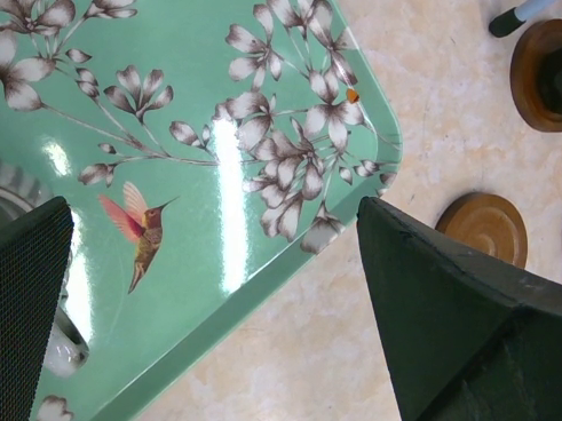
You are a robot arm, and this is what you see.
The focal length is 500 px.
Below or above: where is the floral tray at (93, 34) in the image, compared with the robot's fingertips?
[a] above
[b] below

a

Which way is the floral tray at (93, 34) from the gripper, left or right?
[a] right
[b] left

b

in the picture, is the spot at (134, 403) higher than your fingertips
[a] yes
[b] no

b

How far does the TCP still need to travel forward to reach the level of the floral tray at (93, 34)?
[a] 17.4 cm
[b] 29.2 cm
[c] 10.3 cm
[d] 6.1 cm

a

